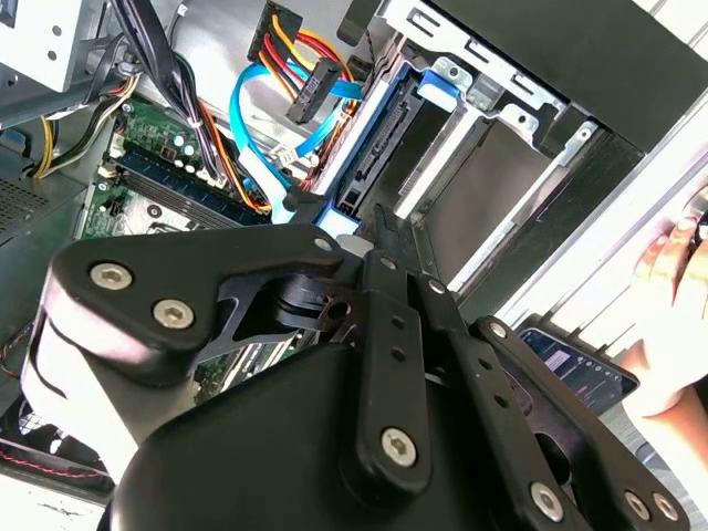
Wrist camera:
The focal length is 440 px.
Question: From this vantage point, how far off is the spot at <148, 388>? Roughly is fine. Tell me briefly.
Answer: The depth is 3 inches.

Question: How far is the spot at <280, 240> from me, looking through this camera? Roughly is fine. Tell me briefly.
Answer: It's roughly 4 inches from the lens.

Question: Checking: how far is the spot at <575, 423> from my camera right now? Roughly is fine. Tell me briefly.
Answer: Its depth is about 4 inches.

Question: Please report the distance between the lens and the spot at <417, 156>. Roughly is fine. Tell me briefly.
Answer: Somewhere near 8 inches.

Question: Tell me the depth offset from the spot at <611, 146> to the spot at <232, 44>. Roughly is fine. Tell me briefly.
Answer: Roughly 6 inches farther from the camera.

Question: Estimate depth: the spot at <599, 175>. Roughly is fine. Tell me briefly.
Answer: Approximately 7 inches.

